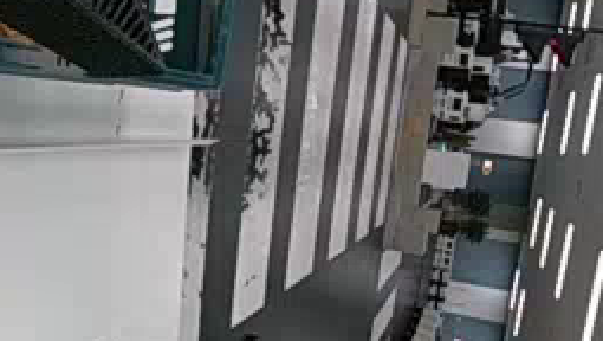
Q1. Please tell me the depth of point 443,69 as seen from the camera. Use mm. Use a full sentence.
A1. Along the camera's viewing axis, point 443,69 is 8892 millimeters out.

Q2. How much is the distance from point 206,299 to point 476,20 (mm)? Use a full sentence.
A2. As the crow flies, point 206,299 to point 476,20 is 7584 millimeters.

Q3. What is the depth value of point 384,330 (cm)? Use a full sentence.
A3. The estimated depth of point 384,330 from the camera is 810.0 centimeters.

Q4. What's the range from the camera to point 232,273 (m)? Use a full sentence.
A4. The camera is separated from point 232,273 by 2.591 meters.

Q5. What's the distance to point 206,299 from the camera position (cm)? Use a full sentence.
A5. The camera sees point 206,299 at a depth of 236.4 centimeters.

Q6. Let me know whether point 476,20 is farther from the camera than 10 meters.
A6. No.

